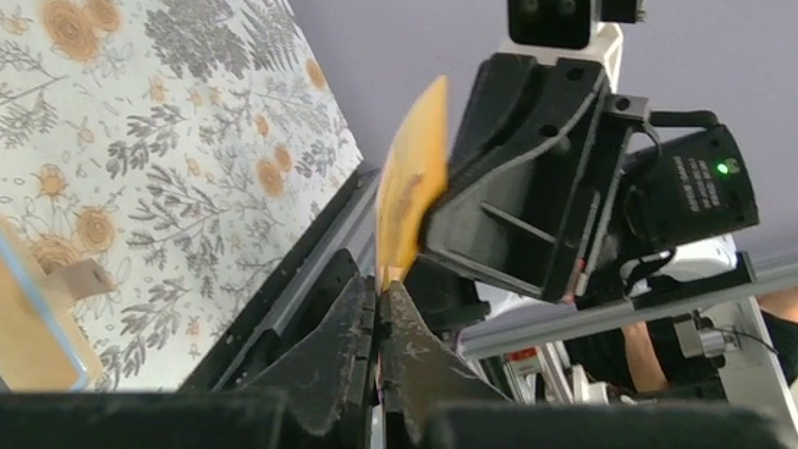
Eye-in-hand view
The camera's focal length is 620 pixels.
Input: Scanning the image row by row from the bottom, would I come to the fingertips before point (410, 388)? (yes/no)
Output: no
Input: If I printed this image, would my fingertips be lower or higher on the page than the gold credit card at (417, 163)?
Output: lower
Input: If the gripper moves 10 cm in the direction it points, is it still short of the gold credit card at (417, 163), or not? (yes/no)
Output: no
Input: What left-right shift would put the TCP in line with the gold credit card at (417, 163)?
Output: right: 1.2 cm
